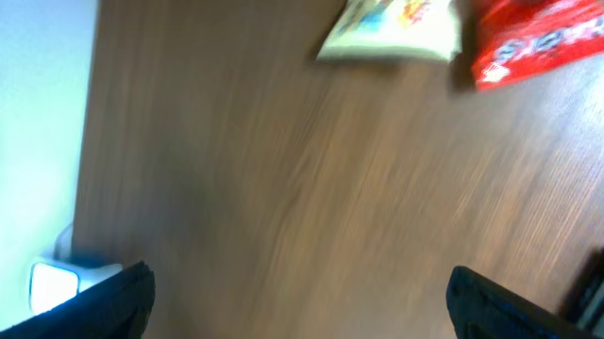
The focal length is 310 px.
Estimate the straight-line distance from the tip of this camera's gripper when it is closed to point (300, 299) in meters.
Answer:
0.365

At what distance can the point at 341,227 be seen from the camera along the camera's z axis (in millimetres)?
394

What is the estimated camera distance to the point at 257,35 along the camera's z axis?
40.2 centimetres

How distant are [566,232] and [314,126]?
0.956 ft

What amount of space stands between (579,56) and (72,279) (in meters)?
0.720

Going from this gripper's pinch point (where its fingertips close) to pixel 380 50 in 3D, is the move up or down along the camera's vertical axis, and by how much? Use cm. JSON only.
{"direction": "up", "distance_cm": 14.9}

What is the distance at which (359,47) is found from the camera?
30.4 centimetres

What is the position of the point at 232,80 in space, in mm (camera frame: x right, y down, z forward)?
(-92, -122, 423)

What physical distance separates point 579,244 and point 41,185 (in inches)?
29.74

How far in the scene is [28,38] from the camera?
1.418 ft

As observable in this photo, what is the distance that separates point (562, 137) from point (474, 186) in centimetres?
9.3

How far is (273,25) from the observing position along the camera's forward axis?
15.43 inches

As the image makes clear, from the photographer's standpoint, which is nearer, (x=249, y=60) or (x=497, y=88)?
(x=497, y=88)

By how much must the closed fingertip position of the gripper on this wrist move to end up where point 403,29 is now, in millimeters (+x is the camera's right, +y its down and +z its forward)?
(96, -163, 185)

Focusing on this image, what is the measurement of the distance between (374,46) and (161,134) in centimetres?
34.8

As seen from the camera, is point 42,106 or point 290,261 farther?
point 42,106

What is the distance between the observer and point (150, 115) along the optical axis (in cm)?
48.3

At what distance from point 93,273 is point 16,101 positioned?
0.949 ft

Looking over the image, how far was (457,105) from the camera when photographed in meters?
0.330

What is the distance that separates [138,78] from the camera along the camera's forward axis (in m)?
0.483

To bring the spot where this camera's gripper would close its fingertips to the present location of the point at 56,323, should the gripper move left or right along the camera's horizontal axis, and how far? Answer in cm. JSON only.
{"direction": "left", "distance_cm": 4.7}

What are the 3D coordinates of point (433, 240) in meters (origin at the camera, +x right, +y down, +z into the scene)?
(0.157, 0.084, 0.356)

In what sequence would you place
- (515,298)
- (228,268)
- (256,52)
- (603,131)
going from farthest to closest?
(228,268) → (256,52) → (603,131) → (515,298)

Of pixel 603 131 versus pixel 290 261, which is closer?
pixel 603 131

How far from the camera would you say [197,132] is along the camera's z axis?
1.489 ft

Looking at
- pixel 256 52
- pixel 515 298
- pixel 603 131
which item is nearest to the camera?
pixel 515 298

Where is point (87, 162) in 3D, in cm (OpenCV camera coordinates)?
(-38.5, -1.2, 55.2)
